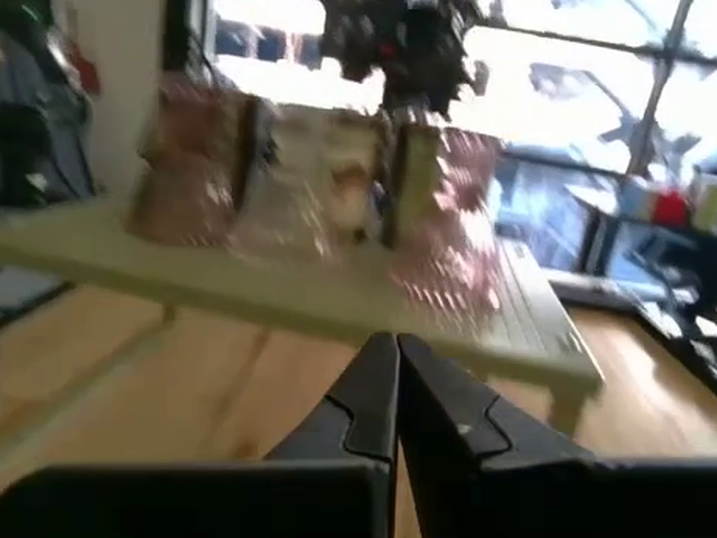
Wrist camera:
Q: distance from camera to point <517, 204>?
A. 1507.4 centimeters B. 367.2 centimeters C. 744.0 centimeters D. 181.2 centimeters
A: B
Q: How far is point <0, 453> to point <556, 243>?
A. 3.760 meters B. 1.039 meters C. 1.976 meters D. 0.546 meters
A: A
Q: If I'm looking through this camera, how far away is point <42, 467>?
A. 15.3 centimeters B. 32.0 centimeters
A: B
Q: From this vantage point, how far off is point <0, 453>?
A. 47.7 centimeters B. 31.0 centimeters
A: B
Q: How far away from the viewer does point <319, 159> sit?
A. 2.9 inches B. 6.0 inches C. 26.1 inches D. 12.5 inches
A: D
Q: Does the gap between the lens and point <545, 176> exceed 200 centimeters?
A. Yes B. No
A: A
